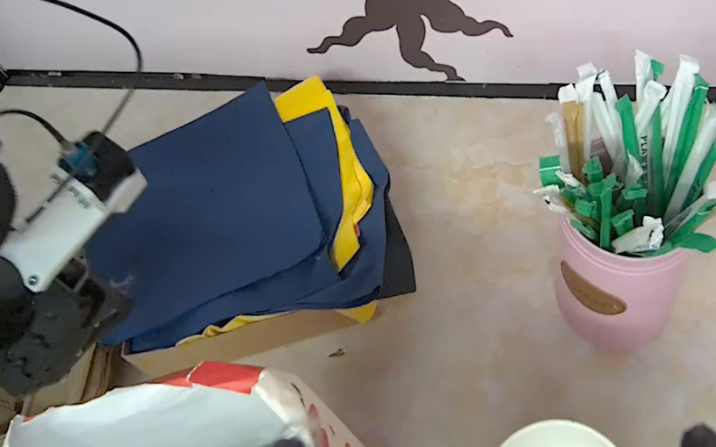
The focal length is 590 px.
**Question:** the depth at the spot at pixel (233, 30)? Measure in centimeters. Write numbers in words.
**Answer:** seventy-five centimetres

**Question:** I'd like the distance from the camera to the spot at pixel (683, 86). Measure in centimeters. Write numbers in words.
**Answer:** thirty-six centimetres

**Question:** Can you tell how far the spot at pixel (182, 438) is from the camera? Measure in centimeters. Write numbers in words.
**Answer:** thirty-six centimetres

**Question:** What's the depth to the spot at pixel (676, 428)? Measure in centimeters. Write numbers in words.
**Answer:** forty-six centimetres

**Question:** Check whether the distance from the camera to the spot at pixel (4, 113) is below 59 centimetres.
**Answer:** no

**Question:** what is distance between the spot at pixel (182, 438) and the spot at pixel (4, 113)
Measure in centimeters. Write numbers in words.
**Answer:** sixty-four centimetres

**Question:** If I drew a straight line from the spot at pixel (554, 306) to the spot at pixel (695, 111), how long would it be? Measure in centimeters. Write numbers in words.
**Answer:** twenty-three centimetres

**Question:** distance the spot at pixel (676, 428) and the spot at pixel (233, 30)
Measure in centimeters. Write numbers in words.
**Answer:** sixty-three centimetres

